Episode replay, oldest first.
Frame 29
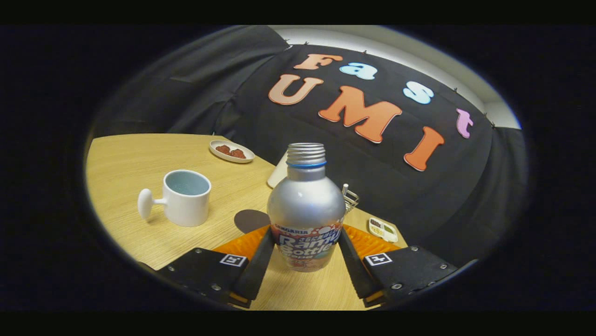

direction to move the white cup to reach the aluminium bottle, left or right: right
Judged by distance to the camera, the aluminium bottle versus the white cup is closer.
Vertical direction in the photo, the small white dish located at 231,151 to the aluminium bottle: down.
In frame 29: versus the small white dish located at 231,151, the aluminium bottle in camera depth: closer
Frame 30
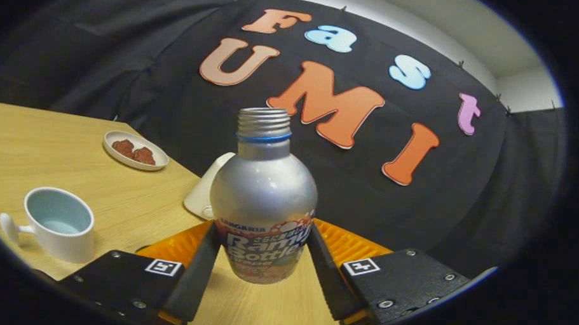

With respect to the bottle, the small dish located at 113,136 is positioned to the left in the frame.
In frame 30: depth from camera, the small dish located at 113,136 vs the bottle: farther
